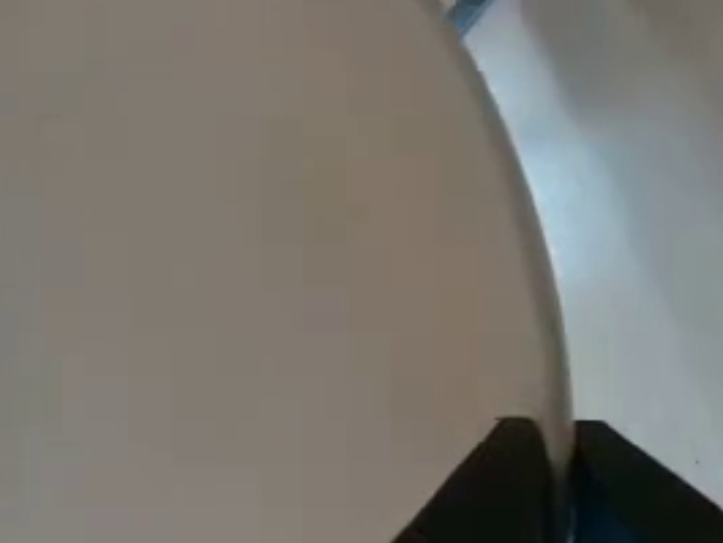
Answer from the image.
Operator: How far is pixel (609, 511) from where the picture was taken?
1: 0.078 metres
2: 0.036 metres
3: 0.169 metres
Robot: 1
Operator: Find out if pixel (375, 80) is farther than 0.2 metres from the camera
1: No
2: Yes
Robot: 1
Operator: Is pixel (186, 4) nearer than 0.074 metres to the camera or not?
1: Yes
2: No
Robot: 2
